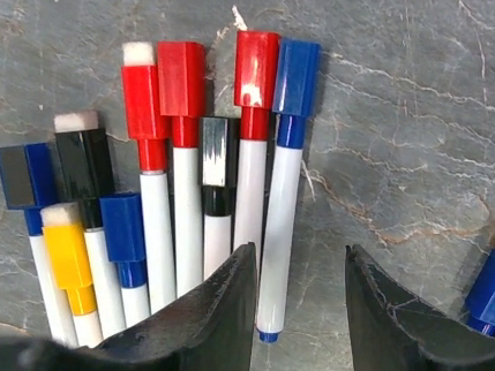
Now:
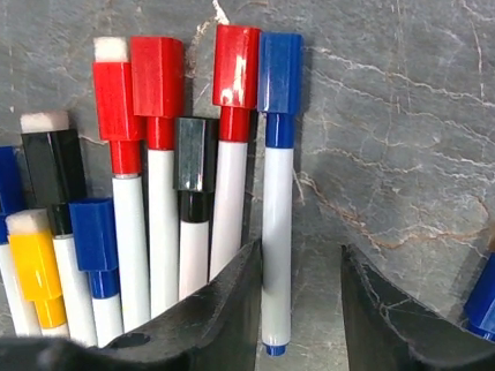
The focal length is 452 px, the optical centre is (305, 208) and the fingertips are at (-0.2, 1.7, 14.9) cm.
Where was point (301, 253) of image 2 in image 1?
[311, 247]
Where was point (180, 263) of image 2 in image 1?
[204, 255]
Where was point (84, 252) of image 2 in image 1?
[114, 244]
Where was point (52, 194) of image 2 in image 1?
[83, 189]
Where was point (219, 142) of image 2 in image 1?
[240, 140]
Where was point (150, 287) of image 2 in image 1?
[176, 278]
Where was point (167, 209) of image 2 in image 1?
[192, 203]
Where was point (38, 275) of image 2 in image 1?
[71, 265]
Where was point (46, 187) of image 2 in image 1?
[78, 182]
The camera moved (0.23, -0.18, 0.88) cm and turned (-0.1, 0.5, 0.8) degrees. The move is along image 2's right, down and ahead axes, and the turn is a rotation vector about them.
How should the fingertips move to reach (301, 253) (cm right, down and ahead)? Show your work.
Same point in image 1: (311, 247)
Lens distortion: small
Corrected for the turn = (311, 247) rotated by (0.1, -0.5, -0.8) degrees = (308, 246)
Parallax in x = 308 - 301 = 7 px, too small to triangulate
Estimated depth ≈ 15.4 cm
Right of the camera = (x - centre x) * depth / focal length = (301 - 305) * 15.4 / 452 = -0.1 cm
Down from the camera = (y - centre y) * depth / focal length = (253 - 208) * 15.4 / 452 = 1.5 cm
From the fingertips = (right, down, depth) - fingertips = (-0.1, 1.5, 15.4) - (-0.2, 1.7, 14.9) = (0.1, -0.2, 0.5) cm
If I closed now, would that point be between the fingertips? yes
